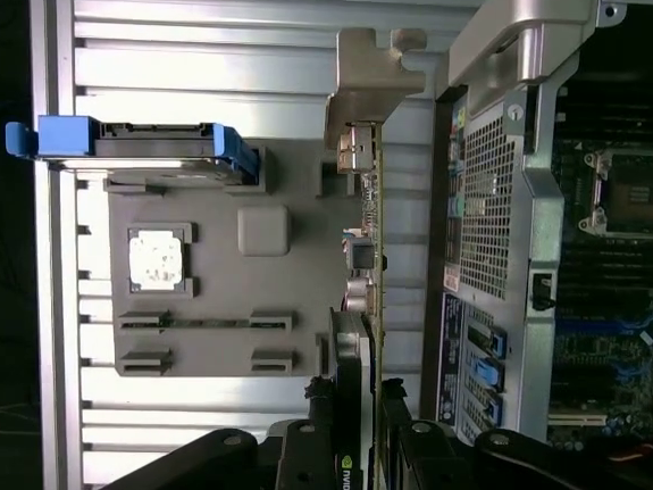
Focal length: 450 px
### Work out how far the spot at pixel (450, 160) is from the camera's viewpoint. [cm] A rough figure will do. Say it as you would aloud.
Thirty-seven centimetres

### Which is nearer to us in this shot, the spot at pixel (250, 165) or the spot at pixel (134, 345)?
The spot at pixel (250, 165)

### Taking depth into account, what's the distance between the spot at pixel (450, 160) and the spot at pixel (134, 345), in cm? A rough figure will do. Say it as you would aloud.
Thirty-two centimetres

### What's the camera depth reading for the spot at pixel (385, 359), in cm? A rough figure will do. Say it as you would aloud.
Forty-one centimetres

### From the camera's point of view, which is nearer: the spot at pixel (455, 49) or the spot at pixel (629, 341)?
The spot at pixel (455, 49)

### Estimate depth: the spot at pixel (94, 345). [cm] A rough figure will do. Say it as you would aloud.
Forty centimetres

